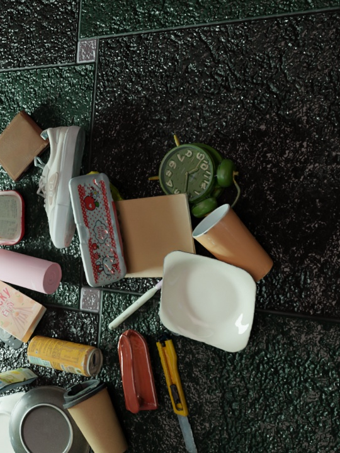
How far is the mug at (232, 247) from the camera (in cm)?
94.6
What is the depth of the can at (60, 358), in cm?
113.9
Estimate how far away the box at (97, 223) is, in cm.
105.5
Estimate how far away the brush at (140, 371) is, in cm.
105.3
